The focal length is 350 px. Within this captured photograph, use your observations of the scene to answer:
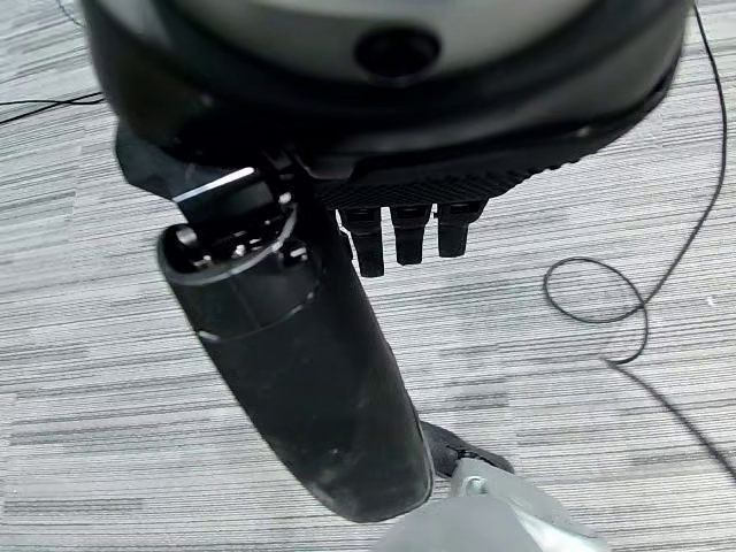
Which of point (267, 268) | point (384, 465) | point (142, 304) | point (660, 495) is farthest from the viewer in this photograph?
point (142, 304)

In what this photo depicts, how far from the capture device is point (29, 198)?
86.6 centimetres

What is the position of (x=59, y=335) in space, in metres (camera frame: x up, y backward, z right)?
(-0.106, -0.747, -0.657)

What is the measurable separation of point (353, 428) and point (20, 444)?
3.245 feet

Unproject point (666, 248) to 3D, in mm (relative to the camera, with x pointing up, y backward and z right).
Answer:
(61, -588, 504)

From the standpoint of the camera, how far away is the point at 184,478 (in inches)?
24.81

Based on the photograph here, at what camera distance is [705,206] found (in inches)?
23.22

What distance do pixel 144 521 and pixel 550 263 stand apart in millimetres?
856

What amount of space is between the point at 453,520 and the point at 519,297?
467 millimetres

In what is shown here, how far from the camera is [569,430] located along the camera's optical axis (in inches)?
21.80

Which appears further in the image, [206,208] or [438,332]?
[438,332]

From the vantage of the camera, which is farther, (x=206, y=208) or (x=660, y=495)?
(x=660, y=495)

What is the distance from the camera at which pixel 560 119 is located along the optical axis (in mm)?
52

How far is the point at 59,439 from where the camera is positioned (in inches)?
27.15

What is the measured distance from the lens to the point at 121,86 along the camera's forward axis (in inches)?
1.87

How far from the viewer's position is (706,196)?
1.945 ft

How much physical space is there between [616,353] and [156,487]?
83.0 cm

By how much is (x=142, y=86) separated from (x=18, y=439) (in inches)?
39.78

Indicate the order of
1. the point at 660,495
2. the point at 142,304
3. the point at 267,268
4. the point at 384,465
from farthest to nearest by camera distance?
the point at 142,304 → the point at 660,495 → the point at 384,465 → the point at 267,268

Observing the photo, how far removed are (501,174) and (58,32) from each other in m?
1.495

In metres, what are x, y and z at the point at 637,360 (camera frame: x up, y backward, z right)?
(-0.120, -0.560, 0.434)

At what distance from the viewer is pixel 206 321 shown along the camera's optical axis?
0.061 m
